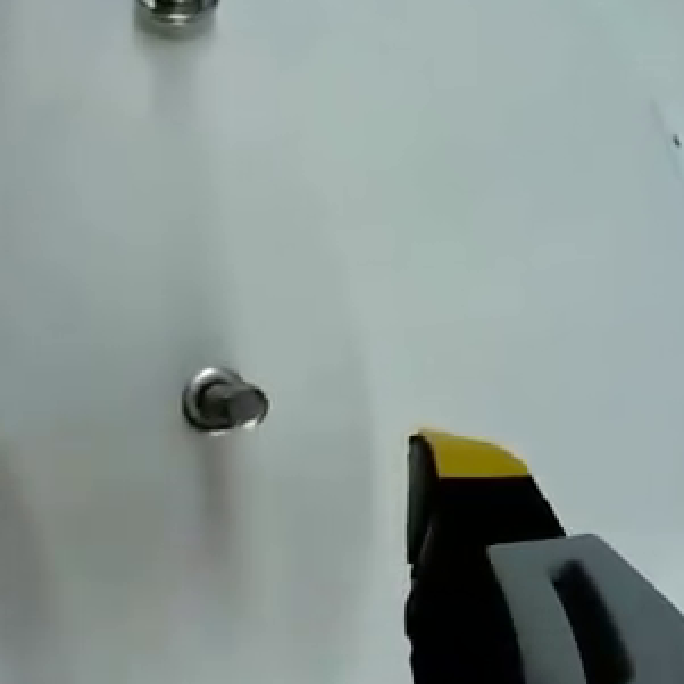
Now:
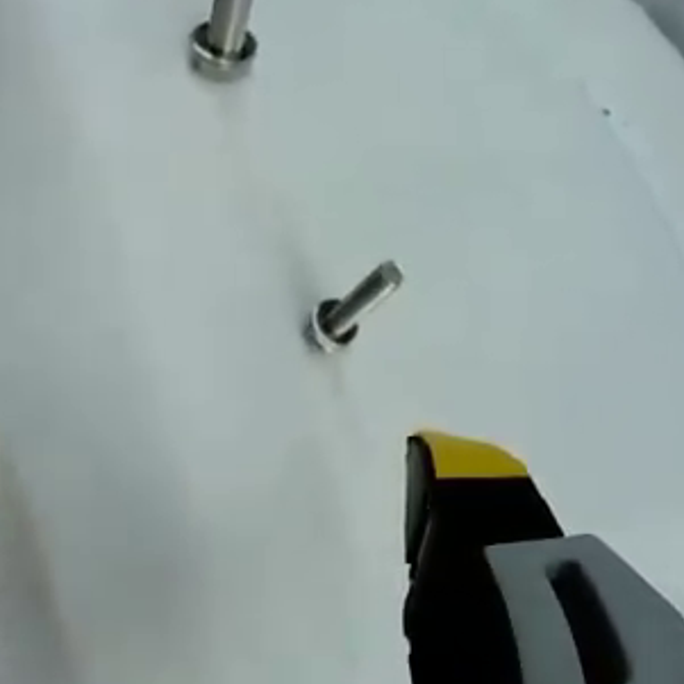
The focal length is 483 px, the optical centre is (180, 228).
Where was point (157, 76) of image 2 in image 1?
[100, 31]
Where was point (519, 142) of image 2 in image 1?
[566, 155]
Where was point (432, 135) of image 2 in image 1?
[449, 133]
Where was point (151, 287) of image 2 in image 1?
[24, 305]
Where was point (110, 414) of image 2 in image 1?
out of view
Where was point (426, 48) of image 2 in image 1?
[466, 15]
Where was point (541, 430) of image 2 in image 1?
hidden
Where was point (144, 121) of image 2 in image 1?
[64, 90]
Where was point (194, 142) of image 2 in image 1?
[117, 120]
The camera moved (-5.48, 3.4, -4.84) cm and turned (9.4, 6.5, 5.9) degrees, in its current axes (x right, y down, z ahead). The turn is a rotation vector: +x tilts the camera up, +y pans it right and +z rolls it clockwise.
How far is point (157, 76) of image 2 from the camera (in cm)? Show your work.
Match in image 1: (100, 31)
Lens distortion: too large to triangulate
Estimated depth ≈ 25.3 cm
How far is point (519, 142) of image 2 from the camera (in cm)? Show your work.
Match in image 1: (566, 155)
Lens distortion: too large to triangulate
Estimated depth ≈ 26.0 cm
